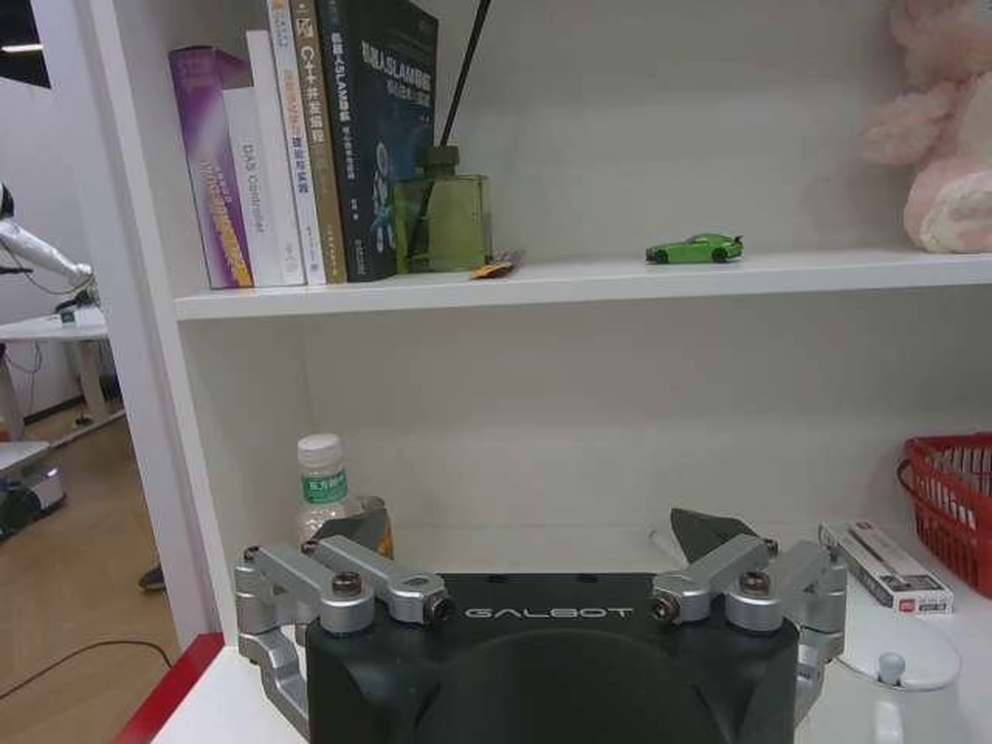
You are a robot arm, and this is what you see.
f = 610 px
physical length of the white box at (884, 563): 14 centimetres
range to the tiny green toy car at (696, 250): 52 centimetres
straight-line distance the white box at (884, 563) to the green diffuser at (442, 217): 57 centimetres
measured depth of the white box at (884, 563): 63 centimetres
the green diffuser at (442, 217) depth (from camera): 58 centimetres
